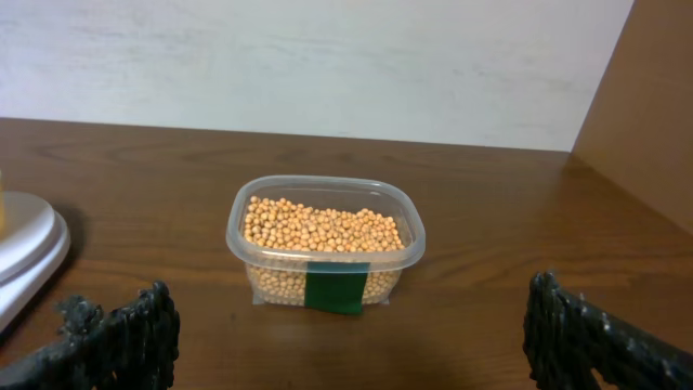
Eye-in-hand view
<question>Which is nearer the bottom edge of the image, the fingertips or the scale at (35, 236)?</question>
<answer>the fingertips</answer>
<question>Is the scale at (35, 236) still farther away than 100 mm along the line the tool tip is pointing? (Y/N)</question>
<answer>Y</answer>
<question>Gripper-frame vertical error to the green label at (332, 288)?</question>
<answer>11.2 cm down</answer>
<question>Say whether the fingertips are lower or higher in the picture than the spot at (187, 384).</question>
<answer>higher</answer>
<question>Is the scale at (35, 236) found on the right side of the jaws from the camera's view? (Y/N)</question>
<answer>N</answer>
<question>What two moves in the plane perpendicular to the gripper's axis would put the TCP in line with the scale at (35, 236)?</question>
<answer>25.6 cm left / 8.1 cm down</answer>
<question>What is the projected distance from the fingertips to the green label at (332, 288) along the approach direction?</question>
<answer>14.8 cm</answer>
